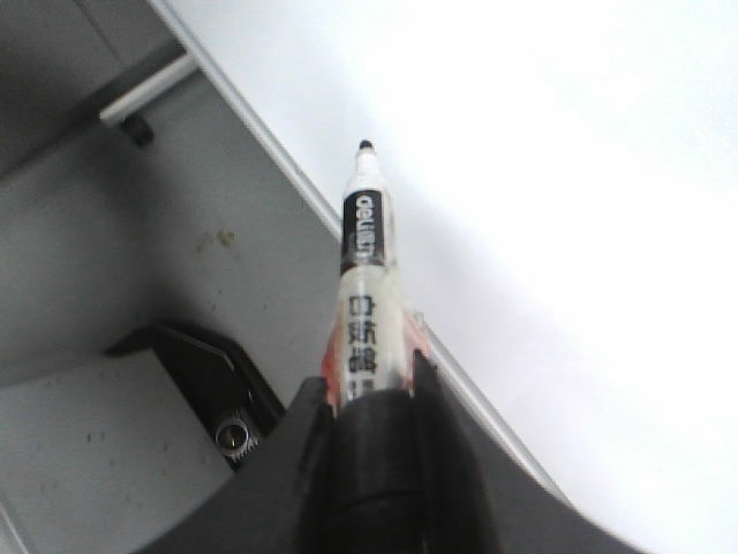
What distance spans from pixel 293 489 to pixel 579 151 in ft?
0.829

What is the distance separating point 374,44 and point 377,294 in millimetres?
270

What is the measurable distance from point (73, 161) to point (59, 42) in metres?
0.257

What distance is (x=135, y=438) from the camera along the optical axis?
71.5 cm

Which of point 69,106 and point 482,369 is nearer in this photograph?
point 482,369

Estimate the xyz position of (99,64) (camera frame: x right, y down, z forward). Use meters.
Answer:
(-0.554, -0.416, 1.196)

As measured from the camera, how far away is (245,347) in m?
1.086

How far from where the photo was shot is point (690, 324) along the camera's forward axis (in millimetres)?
275

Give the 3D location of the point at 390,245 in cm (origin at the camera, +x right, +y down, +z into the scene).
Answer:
(0.6, -0.4, 13.0)

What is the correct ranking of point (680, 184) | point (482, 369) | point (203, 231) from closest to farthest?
point (680, 184) → point (482, 369) → point (203, 231)

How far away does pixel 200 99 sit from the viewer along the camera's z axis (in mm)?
1204

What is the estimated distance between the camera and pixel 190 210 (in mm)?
1156

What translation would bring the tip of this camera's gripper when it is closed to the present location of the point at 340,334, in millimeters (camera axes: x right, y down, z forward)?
(-8, -17, 2)

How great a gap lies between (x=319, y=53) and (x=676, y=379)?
0.291m

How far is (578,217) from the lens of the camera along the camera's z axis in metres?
0.295

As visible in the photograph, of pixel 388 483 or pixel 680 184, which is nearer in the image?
pixel 388 483

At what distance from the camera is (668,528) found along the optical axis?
0.327 metres

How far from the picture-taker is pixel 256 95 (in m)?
0.455

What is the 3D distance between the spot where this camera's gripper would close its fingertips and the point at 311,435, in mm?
31

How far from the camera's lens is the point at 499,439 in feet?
1.282

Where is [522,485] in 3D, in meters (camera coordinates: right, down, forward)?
(0.020, 0.028, 0.073)

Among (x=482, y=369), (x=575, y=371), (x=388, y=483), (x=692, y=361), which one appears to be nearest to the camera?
(x=388, y=483)

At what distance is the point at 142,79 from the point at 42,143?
24.5 centimetres

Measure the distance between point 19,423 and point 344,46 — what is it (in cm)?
50.0

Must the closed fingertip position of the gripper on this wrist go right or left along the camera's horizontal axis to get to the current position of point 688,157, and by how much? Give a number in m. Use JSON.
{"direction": "right", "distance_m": 0.138}

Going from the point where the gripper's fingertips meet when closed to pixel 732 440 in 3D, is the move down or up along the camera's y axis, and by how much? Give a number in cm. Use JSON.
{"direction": "down", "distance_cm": 5.5}

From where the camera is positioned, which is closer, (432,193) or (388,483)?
(388,483)
